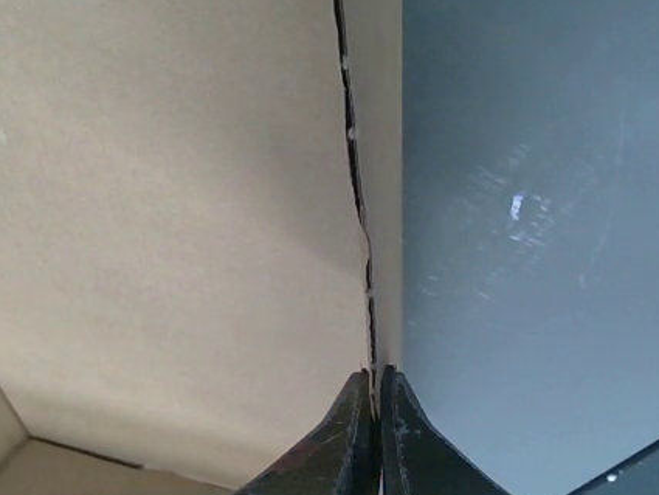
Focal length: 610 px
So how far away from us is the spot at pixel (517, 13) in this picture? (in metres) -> 0.149 m
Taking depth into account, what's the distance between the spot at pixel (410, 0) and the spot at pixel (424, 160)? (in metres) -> 0.045 m
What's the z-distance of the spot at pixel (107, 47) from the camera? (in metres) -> 0.162 m
